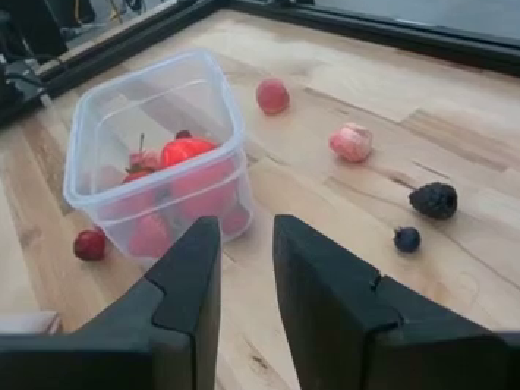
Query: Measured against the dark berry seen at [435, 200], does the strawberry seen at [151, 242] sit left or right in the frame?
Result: left
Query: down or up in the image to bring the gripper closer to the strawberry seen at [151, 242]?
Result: down
